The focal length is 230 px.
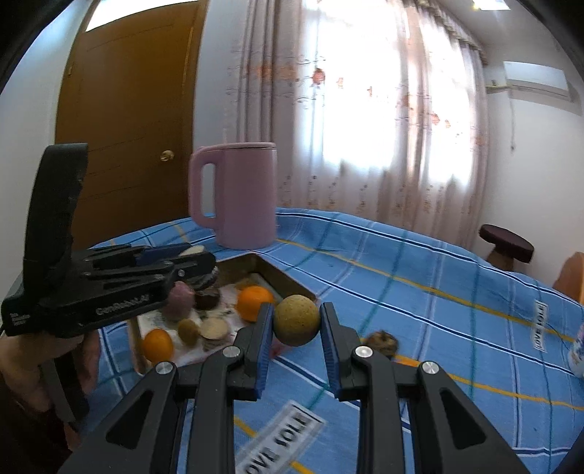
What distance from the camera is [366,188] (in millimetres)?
1226

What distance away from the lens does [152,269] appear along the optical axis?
0.125m

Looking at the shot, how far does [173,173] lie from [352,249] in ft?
3.111

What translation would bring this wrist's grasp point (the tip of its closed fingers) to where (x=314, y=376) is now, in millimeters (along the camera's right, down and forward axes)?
(19, 85, 63)

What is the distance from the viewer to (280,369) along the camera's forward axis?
0.655 feet

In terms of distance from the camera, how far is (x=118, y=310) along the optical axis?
0.292 feet

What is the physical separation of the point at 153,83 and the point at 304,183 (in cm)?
94.8

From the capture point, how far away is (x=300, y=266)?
39.0cm

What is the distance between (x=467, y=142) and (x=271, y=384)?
2.277m

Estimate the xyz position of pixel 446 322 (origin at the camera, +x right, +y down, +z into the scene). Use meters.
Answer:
(0.214, 0.100, 0.251)

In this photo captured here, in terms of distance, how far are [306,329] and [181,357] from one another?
0.171m

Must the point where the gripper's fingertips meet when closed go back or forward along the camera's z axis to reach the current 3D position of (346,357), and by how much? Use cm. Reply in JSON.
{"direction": "back", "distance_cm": 5.6}

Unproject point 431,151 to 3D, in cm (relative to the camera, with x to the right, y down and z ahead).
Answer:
(99.3, -72.5, 128.1)

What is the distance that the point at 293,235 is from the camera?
50.1cm

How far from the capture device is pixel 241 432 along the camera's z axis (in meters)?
0.133

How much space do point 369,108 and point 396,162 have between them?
382 mm

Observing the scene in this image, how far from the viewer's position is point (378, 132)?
3.693 ft

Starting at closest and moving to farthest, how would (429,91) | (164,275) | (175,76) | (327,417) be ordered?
(164,275), (327,417), (175,76), (429,91)

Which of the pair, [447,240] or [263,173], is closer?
[263,173]

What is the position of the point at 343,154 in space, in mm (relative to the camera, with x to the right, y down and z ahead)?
(270, -536, 1138)

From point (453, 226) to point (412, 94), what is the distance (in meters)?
1.236

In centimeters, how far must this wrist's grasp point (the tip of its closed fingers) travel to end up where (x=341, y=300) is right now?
19.1

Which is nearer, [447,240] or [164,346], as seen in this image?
[164,346]

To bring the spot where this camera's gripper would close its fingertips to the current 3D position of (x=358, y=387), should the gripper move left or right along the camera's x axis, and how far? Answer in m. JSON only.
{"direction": "right", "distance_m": 0.020}

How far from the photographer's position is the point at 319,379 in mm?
189

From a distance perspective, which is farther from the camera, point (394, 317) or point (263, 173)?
point (263, 173)

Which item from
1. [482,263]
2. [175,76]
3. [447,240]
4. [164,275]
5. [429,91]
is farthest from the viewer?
[447,240]
